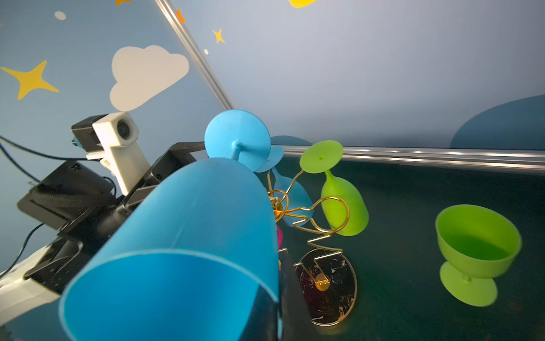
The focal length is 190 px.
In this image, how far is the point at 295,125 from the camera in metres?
0.763

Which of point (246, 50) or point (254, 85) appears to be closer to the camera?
point (246, 50)

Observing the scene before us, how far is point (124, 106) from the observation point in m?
0.652

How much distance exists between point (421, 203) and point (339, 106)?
0.328 meters

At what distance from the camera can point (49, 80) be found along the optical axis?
1.744 ft

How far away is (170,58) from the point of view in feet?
2.428

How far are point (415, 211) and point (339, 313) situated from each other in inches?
11.55

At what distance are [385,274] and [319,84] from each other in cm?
49.0

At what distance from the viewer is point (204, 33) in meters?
0.705

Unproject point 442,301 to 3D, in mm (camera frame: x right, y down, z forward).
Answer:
(312, 252, 355)

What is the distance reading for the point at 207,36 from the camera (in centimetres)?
70.5

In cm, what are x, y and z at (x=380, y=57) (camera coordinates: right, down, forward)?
(25.0, -21.7, 45.1)

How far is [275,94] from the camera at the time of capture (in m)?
0.709

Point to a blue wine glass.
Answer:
(192, 236)

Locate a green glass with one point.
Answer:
(353, 196)

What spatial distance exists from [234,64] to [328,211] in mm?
611

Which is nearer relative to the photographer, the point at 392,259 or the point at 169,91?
the point at 392,259

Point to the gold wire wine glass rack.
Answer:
(324, 284)

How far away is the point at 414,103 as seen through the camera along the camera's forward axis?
0.482 m

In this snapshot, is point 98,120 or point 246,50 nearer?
point 98,120
